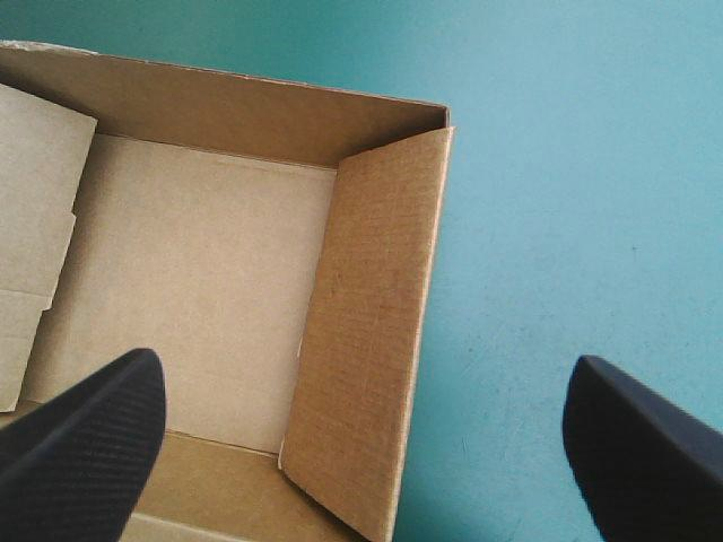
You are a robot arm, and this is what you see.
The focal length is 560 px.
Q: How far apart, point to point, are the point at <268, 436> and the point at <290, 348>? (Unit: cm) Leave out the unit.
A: 5.3
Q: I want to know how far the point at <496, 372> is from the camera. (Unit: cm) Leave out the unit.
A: 33.2
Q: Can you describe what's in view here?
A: An open, empty brown cardboard box sits on a plain teal surface, seen from above and cut off by the left and bottom edges of the photo. Two dark, blurry gripper fingers reach in from the lower left and lower right corners. Nothing appears to be held between them.
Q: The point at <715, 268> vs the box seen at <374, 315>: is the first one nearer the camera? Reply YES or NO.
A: NO
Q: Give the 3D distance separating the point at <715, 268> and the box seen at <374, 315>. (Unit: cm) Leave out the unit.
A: 21.9
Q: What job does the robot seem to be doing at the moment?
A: Unclear; perhaps reaching for the cardboard box's side wall
